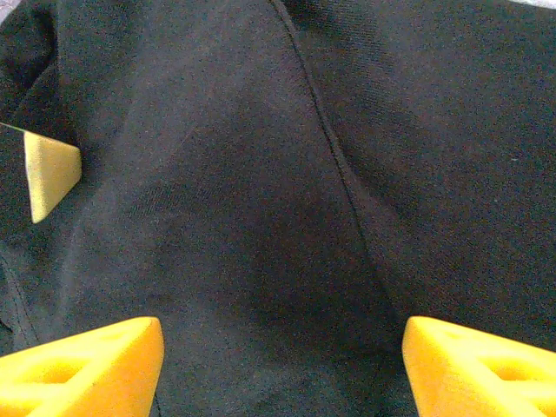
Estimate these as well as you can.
Q: Does the hand have to go higher or lower in its camera image to point at the t-shirt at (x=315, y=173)? Answer in a sentence.
A: As shown by the wrist cam, the gripper reaches the t-shirt in aim by moving up.
Q: Sideways, where's the t-shirt compared to the fingertips, in cm? Answer in a sentence.
A: The lateral move that lines the hand up with the t-shirt is 1.1 centimeters to the right.
Q: By how much should the gripper move forward to bring its tips level with the t-shirt, in cm? Answer in a sentence.
A: Moving straight along its axis, the tool tip reaches the level of the t-shirt after 4.0 centimeters.
